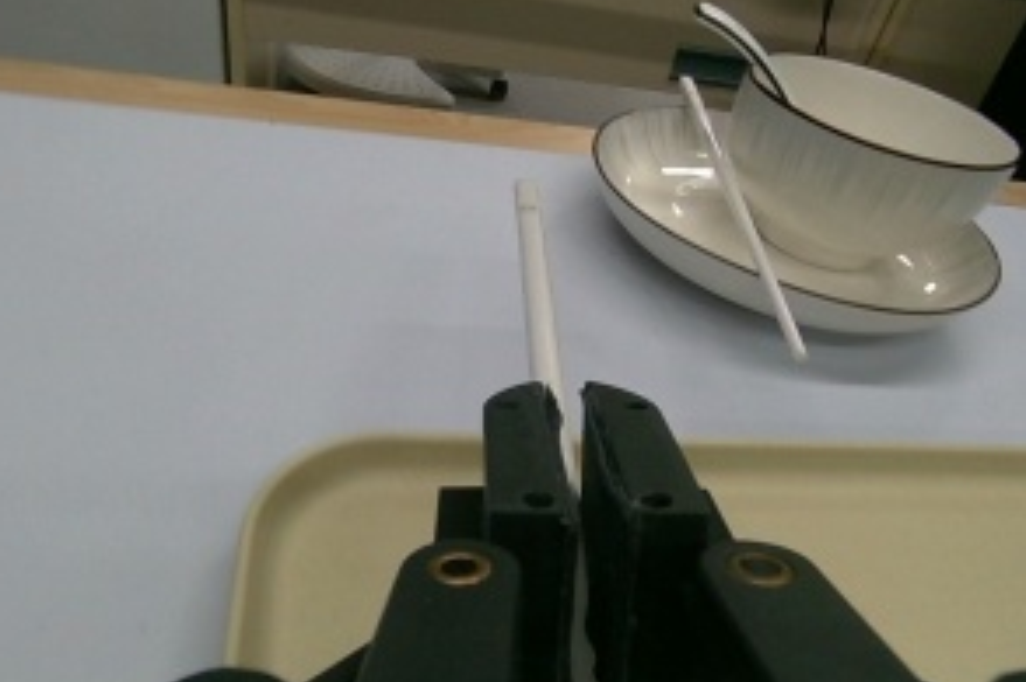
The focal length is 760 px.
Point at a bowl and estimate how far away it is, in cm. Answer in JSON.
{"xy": [877, 166], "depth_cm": 27.2}
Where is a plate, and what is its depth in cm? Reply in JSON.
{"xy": [926, 285], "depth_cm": 31.8}
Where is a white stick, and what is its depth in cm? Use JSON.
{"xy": [779, 306], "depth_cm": 24.3}
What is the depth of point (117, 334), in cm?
23.2
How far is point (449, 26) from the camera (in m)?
1.292
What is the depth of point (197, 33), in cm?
123.4
